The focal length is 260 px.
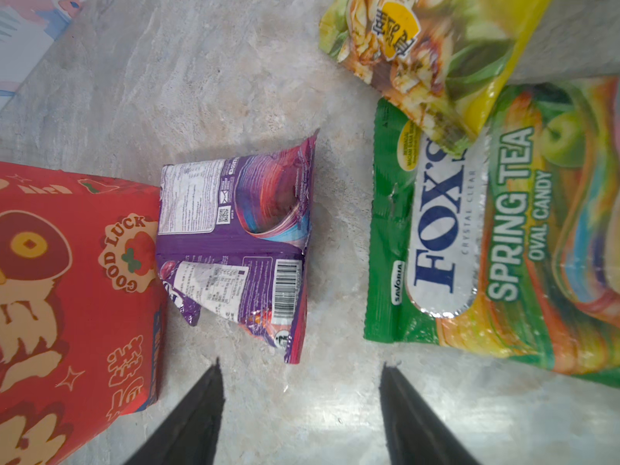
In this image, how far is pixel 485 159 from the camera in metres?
0.125

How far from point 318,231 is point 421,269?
0.076 meters

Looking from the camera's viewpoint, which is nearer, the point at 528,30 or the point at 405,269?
the point at 528,30

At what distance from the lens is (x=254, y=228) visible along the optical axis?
0.173 m

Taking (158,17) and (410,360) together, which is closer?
(410,360)

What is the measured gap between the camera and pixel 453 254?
12.8 centimetres

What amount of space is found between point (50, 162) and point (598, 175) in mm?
548

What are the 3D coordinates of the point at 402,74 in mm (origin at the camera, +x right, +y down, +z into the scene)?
(46, -75, 133)

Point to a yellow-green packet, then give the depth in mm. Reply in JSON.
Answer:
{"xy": [425, 53], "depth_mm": 120}

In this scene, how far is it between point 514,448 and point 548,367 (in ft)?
0.191

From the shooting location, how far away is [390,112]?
0.153 metres

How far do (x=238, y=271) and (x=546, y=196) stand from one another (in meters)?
0.164

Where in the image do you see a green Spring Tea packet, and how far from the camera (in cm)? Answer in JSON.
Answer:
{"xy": [452, 241], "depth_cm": 12.9}

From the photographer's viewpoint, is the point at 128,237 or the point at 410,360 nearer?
the point at 410,360

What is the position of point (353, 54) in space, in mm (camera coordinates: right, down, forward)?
(26, -101, 159)

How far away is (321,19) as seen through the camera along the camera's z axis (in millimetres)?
174

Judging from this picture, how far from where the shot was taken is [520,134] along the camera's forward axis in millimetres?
120

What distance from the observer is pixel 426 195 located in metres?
0.140

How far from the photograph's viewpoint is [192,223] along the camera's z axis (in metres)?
0.195
